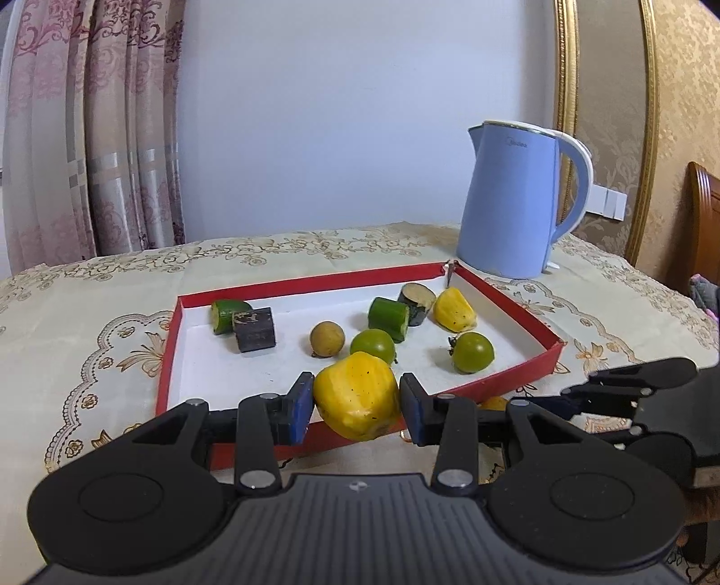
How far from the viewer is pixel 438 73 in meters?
0.846

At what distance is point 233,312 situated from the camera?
29.5cm

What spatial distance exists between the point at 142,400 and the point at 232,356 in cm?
8.9

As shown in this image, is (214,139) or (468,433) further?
(214,139)

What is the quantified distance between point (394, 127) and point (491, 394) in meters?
0.955

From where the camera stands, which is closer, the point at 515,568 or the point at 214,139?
the point at 515,568

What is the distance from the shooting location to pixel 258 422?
0.277 feet

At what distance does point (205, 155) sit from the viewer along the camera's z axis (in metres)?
1.050

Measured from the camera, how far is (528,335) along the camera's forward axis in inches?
11.50

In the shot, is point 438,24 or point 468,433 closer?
point 468,433

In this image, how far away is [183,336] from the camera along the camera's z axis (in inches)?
11.17

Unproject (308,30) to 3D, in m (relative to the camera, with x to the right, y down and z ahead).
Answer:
(-0.160, -0.876, 0.833)

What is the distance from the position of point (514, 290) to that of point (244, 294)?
1.123 ft

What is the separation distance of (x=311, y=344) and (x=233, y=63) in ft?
3.680

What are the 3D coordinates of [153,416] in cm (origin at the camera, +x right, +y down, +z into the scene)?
(-15.1, 8.6, 20.6)

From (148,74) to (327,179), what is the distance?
697mm

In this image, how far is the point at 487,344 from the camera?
10.27 inches

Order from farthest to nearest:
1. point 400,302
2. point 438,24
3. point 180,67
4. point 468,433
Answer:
point 180,67 → point 438,24 → point 400,302 → point 468,433

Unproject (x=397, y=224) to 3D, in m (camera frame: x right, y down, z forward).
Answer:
(0.080, -0.149, 0.660)

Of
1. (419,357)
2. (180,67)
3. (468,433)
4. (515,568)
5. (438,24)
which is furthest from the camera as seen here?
(180,67)

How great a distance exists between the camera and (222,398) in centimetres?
22.9

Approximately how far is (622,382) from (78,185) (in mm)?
996

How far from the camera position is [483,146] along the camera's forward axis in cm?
43.9
